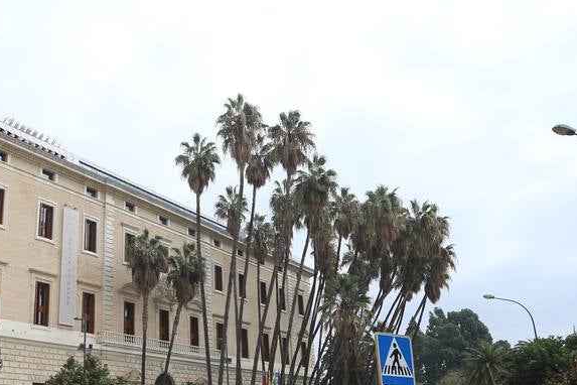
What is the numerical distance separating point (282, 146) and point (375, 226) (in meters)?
9.38

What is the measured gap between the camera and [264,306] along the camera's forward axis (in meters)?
51.1

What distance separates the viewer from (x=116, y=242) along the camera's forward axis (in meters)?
45.3

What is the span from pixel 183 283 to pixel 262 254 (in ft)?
27.5

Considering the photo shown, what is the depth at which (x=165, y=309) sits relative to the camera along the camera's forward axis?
48754 mm

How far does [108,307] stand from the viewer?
141 ft

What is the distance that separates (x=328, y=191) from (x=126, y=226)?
14.9 meters

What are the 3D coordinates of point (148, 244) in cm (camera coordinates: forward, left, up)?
(4418, 952, -353)

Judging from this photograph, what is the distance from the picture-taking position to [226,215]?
53791mm

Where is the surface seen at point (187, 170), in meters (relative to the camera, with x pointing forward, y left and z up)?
(46.63, 7.21, 1.45)

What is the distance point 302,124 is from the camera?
5052cm

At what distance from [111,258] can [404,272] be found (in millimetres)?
24490

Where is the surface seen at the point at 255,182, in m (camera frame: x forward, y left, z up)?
(48.58, 2.59, 0.61)

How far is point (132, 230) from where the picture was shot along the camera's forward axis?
155 feet

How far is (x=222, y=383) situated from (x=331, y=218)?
14.9m

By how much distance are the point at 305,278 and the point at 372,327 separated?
24.0 m

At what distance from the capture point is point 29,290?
3751 cm

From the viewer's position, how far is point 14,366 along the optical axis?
34.8 meters
